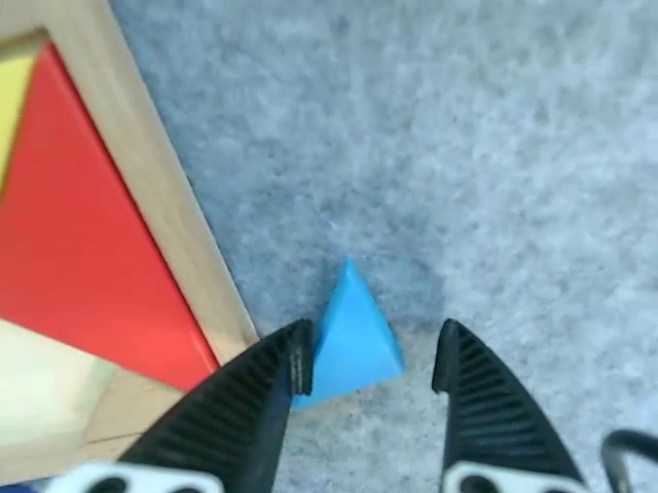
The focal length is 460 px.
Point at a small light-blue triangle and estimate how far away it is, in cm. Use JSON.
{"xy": [357, 349], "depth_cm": 12.3}
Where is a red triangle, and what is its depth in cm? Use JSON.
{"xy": [87, 281], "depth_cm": 11.4}
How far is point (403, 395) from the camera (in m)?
0.141
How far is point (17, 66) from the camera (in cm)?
9.3
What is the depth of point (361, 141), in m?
0.107
